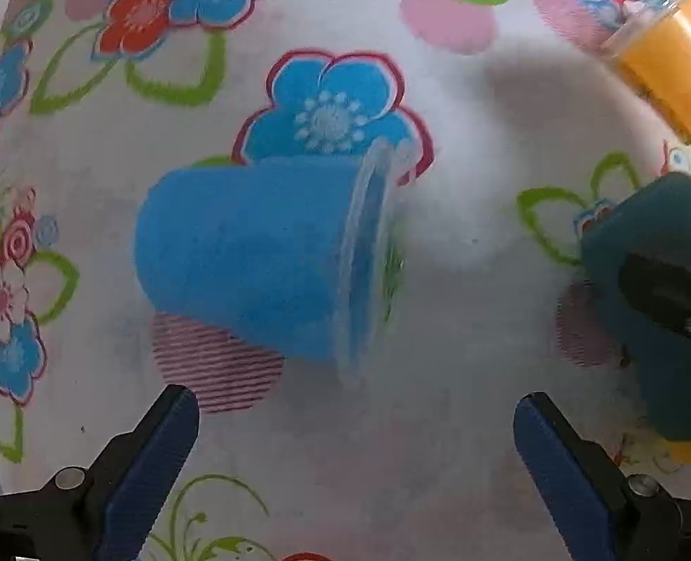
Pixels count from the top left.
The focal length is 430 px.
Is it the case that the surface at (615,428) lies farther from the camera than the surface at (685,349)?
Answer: Yes.
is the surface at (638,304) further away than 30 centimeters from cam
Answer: No.
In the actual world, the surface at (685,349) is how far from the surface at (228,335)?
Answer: Around 17.5 centimeters.
